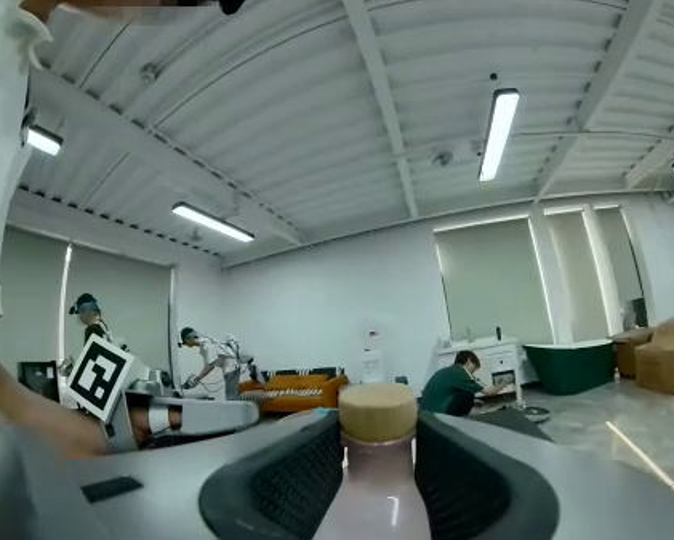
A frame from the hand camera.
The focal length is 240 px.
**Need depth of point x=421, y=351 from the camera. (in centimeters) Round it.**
327 cm

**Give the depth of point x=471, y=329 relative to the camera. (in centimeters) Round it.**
312 cm

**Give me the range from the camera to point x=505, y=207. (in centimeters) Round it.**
326 cm

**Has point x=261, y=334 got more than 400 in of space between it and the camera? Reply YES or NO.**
NO

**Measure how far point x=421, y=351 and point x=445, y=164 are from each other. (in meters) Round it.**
2.54 m

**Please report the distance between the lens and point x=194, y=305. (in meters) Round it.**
4.18 m

